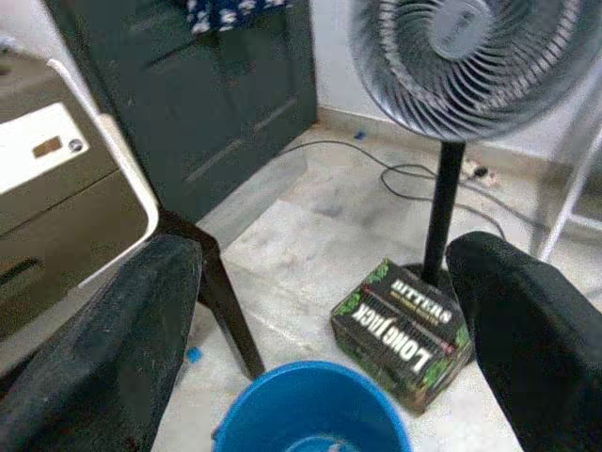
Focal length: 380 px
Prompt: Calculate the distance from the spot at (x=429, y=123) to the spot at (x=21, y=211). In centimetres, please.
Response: 43.6 centimetres.

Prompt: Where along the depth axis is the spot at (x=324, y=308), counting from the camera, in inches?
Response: 36.6 inches.

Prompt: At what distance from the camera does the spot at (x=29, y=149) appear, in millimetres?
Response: 341 millimetres.

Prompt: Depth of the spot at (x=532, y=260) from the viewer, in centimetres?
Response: 7.6 centimetres.

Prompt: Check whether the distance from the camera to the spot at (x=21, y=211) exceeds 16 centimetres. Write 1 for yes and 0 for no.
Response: 1

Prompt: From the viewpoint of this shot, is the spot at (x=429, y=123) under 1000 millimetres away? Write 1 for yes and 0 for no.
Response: 1

